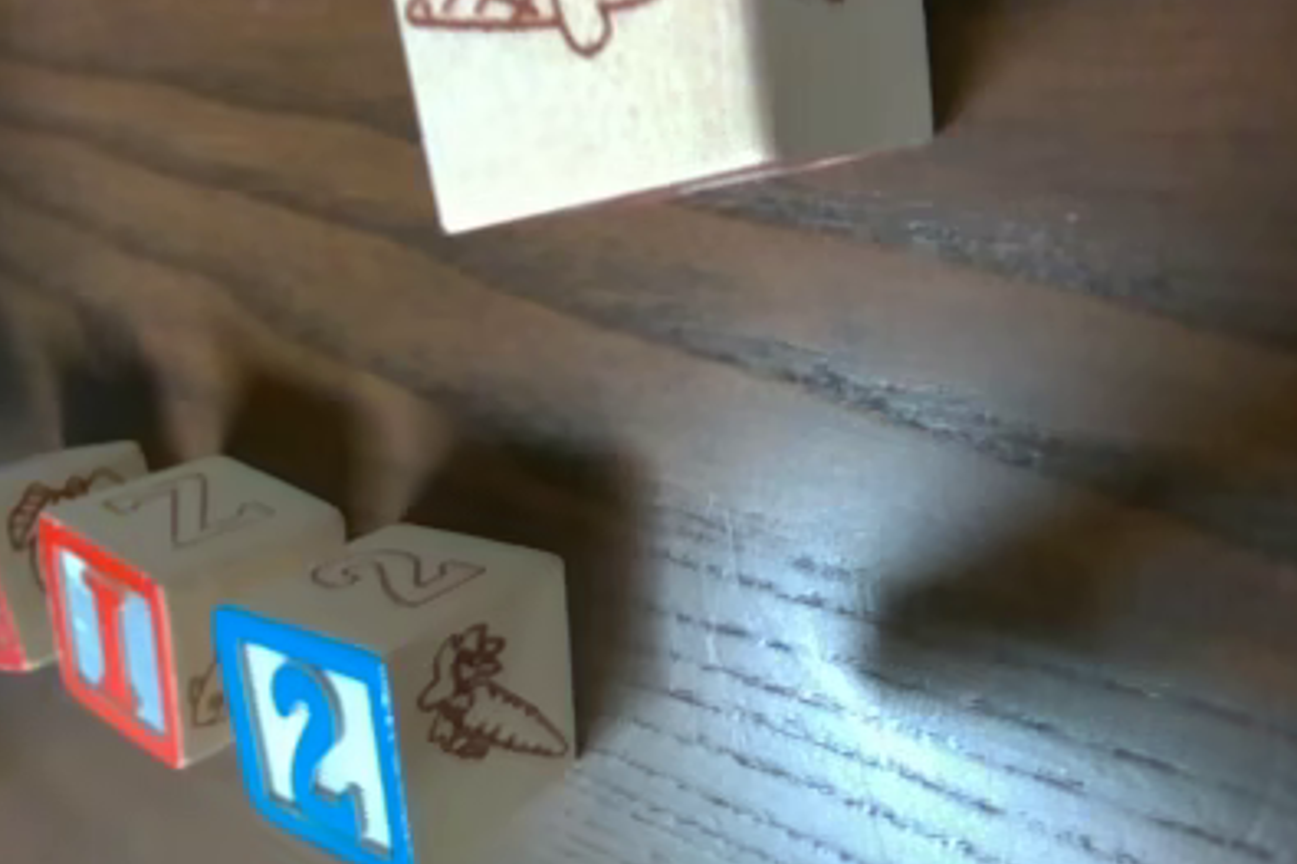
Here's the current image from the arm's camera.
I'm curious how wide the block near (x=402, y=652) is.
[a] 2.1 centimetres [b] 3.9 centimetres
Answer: b
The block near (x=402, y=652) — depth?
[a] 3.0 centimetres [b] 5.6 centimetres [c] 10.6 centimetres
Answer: c
